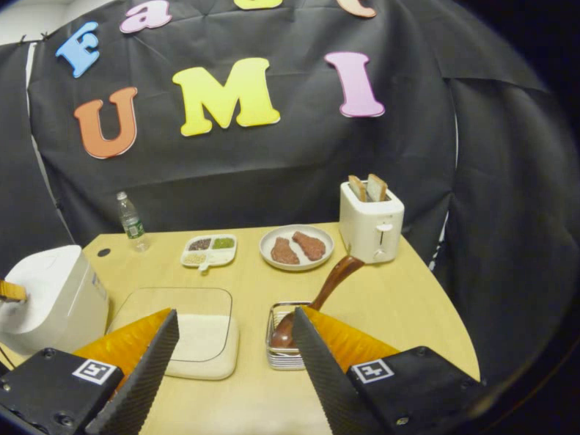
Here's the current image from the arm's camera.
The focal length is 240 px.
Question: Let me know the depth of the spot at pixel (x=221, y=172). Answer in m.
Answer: 0.786 m or so.

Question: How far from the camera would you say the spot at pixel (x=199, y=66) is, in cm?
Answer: Around 64.0 cm.

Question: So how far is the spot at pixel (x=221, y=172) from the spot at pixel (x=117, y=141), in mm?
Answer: About 451 mm apart.

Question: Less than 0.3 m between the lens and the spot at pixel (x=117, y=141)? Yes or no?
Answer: No

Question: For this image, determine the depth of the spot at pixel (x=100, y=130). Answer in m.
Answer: About 0.629 m.

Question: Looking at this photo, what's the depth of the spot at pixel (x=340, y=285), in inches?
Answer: Approximately 19.2 in.

